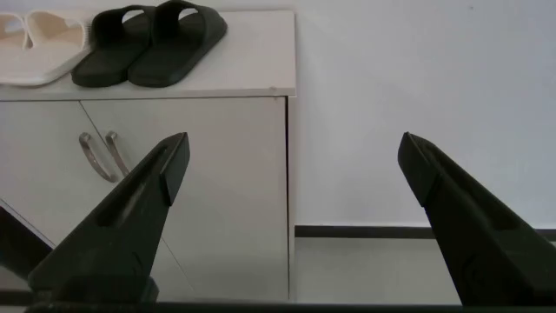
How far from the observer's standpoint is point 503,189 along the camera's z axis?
3.132 feet

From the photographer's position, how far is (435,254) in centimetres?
97.9

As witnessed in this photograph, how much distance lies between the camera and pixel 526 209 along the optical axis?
3.311 ft

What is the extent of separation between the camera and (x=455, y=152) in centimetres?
83.2

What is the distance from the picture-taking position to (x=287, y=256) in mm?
769

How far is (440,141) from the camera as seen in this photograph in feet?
2.588

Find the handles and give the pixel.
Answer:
[93,157]

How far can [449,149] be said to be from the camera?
81.4 centimetres

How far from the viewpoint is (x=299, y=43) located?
590mm
